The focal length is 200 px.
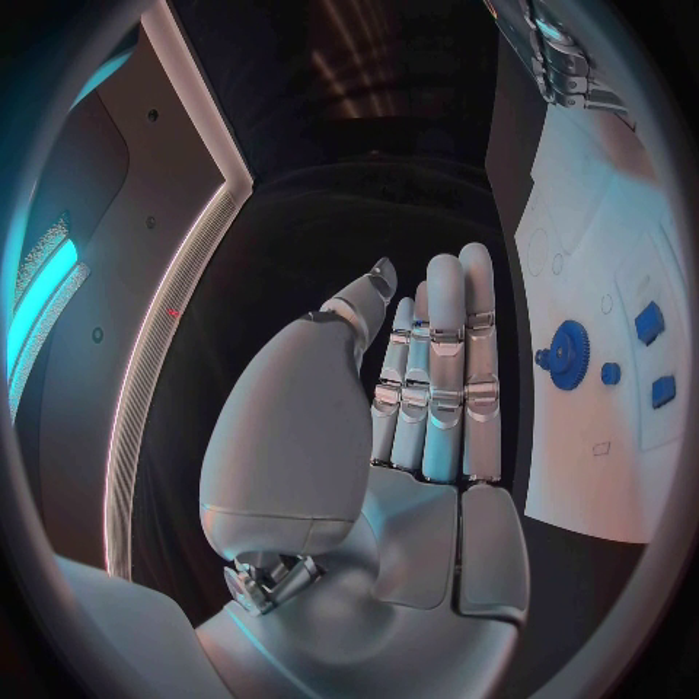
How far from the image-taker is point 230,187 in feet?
5.395

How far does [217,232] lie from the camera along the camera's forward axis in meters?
1.503

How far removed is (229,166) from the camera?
5.126ft

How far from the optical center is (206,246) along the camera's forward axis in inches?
55.85

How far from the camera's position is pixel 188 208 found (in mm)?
1304

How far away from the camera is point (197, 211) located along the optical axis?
4.589 feet

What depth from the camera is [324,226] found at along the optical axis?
846 mm

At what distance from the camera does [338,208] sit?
850 mm

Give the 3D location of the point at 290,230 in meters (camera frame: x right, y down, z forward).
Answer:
(-0.329, -0.515, 0.965)

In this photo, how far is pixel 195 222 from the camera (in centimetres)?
140.8

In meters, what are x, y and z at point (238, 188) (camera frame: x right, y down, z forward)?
(-1.270, -1.449, 1.720)
